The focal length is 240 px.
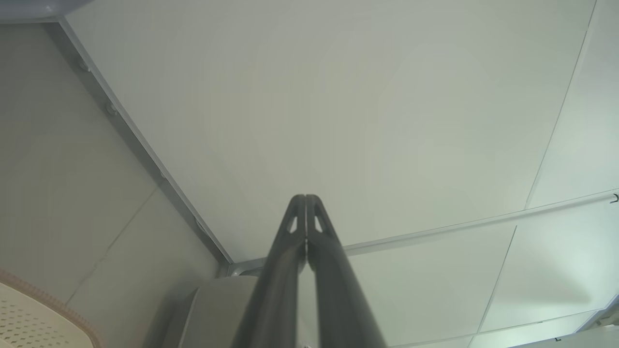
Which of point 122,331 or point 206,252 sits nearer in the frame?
point 122,331

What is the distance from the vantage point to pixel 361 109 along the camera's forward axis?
0.58 meters

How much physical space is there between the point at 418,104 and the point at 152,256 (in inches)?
32.55

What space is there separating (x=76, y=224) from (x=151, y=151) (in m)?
0.26

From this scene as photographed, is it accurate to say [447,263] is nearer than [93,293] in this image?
No

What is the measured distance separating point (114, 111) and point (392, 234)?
0.93 m

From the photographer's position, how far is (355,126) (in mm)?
602

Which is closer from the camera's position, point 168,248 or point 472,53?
point 472,53

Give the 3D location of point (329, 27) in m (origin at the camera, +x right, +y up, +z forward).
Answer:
(0.039, 0.335, 0.496)

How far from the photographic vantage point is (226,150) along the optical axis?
66.9 cm

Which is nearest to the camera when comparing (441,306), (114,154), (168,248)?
(114,154)

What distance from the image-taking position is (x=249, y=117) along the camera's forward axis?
0.62m

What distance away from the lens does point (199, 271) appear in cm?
86.7

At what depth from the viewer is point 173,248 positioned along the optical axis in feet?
2.50

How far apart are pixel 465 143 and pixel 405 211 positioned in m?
0.26

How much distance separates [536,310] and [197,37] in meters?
1.79

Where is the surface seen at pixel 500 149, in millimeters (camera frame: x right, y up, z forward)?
(504, 92, 610)

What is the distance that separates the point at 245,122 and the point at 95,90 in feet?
1.33

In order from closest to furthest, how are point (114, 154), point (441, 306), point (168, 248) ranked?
1. point (114, 154)
2. point (168, 248)
3. point (441, 306)

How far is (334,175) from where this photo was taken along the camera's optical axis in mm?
690

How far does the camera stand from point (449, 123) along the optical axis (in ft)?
1.90

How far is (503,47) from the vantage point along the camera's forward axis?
0.47m

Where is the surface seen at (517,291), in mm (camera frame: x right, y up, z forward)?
(924, -480, 1006)
